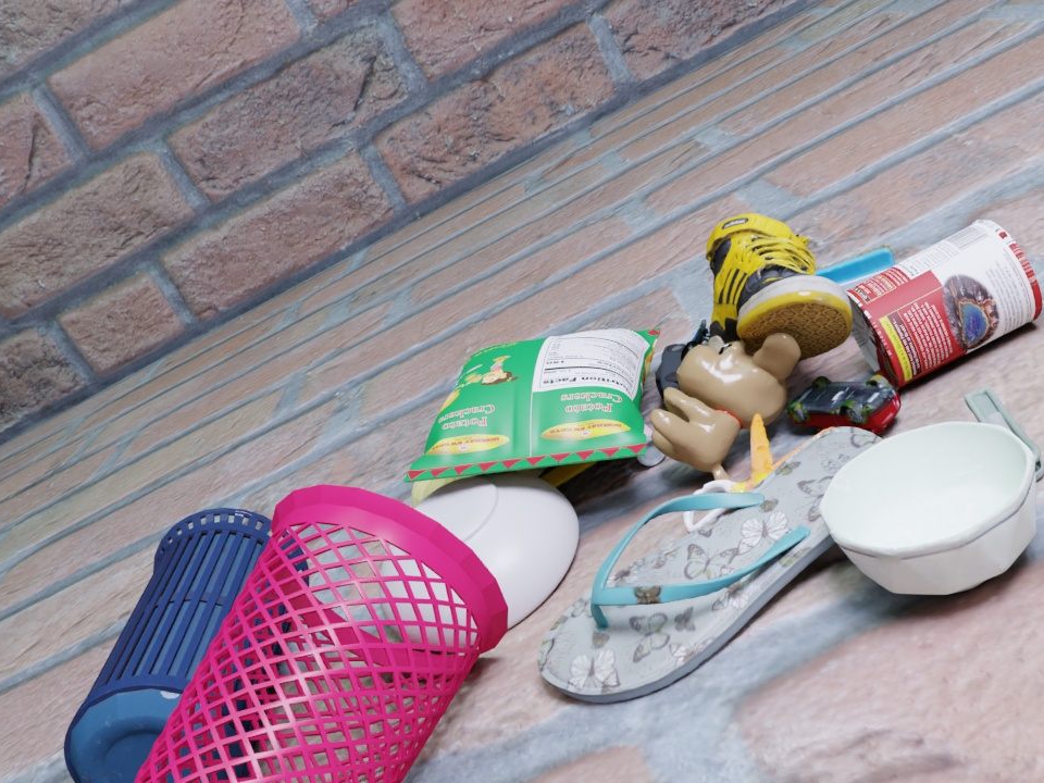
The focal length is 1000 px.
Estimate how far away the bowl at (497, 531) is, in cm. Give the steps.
Opposite edges: (443, 486), (538, 608)
Actual span ≈ 12.4 cm
Span in pixels = √((538 − 443)² + (608 − 486)²) = 155 px
Depth = focal length × actual span ÷ span in pixels = 1000 × 12.4 ÷ 155 = 80.0 cm
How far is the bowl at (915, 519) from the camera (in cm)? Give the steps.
Opposite edges: (819, 508), (1036, 508)
Actual span ≈ 12.3 cm
Span in pixels = 1036 − 819 = 217 px
Depth = focal length × actual span ÷ span in pixels = 1000 × 12.3 ÷ 217 = 56.7 cm
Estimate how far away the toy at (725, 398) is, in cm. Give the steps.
Opposite edges: (782, 333), (700, 471)
Actual span ≈ 12.5 cm
Span in pixels = √((782 − 700)² + (471 − 333)²) = 161 px
Depth = focal length × actual span ÷ span in pixels = 1000 × 12.5 ÷ 161 = 77.6 cm
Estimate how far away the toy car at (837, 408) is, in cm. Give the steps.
Opposite edges: (788, 403), (898, 411)
Actual span ≈ 8.3 cm
Span in pixels = √((898 − 788)² + (411 − 403)²) = 110 px
Depth = focal length × actual span ÷ span in pixels = 1000 × 8.3 ÷ 110 = 75.5 cm
